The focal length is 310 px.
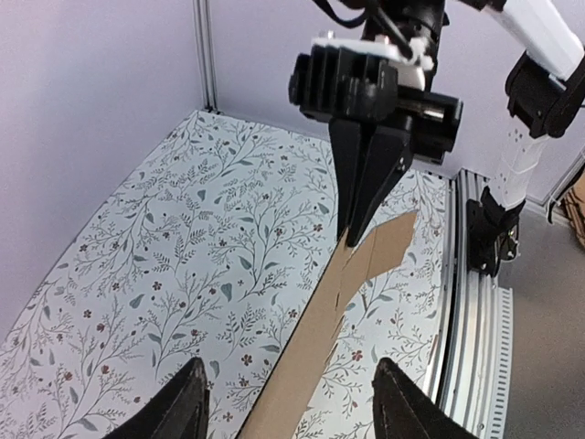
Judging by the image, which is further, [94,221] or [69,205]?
[94,221]

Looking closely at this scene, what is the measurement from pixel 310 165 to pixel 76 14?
0.578m

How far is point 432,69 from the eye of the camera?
17.9cm

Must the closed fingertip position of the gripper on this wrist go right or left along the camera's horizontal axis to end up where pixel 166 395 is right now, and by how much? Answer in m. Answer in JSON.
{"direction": "left", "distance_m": 0.032}

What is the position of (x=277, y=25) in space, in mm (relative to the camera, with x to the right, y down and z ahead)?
(-29, -444, 642)

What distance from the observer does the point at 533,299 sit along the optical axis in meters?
0.502

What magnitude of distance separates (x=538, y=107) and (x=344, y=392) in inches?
18.84

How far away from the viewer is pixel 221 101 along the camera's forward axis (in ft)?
2.859

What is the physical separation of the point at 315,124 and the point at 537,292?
67.5 cm

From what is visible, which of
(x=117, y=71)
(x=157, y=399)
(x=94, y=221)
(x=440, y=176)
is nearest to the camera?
(x=157, y=399)

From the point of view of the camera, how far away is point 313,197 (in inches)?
25.37

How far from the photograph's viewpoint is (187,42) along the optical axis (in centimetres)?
68.5

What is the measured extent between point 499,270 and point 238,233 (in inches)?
21.42

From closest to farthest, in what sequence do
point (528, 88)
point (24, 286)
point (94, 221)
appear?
1. point (528, 88)
2. point (24, 286)
3. point (94, 221)

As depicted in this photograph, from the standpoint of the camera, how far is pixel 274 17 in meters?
0.631

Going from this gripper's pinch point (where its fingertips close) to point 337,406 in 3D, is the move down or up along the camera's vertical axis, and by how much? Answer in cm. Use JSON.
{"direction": "down", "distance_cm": 22.8}

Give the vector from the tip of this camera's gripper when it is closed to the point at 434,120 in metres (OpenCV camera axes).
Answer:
(0.084, -0.107, 0.070)

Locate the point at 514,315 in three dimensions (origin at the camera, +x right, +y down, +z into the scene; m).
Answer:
(0.440, 0.200, 0.481)

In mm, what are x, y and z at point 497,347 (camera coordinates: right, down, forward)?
(376, 242, 443)

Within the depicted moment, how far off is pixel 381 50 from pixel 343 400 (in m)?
0.450

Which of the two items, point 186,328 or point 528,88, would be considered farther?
point 186,328

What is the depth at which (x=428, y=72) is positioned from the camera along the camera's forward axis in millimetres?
175

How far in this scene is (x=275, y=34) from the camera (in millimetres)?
662

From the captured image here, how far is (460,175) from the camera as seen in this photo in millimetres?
733

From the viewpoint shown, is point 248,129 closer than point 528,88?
No

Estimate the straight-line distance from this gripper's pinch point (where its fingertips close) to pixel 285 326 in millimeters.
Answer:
398

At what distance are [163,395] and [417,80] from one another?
19.9 centimetres
